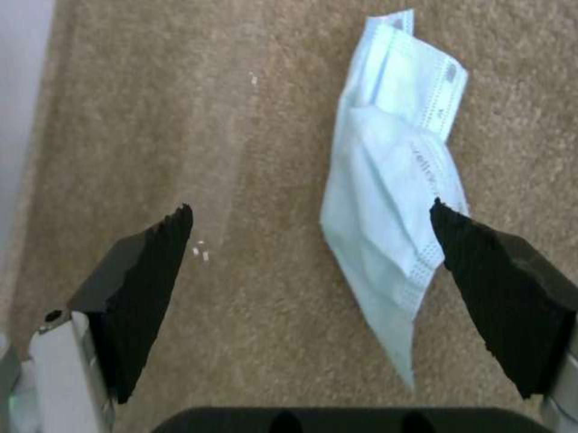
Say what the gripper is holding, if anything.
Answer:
Nothing; it looks open
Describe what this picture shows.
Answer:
A crumpled light-blue face mask lies on a brown, speckled carpet-like floor, with two black gripper fingers reaching in from the left and right.
Depth to the surface at (82, 178), please. Report lengths in cm. Digits only.
Answer:
25.3
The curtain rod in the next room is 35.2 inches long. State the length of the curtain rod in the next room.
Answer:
35.2 inches
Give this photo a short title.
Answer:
Face Mask on Brown Floor
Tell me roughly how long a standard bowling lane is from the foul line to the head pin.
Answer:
About 60 feet (18.3 m)
